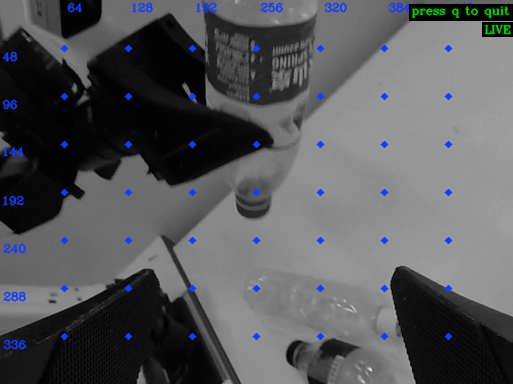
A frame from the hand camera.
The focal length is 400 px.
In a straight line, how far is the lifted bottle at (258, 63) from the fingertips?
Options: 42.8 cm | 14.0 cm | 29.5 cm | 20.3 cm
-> 14.0 cm
